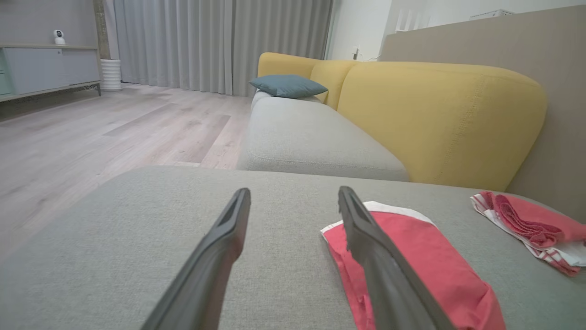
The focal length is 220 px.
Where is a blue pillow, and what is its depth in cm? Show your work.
Location: (288, 85)
Edges: (252, 86), (323, 86)
Size in pixels = 323 − 252 = 71 px
Physical size ≈ 58.0 cm
Depth = focal length × physical size / size in pixels = 220 × 58.0 / 71 = 179.7 cm
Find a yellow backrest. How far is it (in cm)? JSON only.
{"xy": [439, 119], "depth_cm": 67.9}
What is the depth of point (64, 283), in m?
0.212
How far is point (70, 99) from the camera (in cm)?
213.2
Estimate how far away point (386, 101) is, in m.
0.996
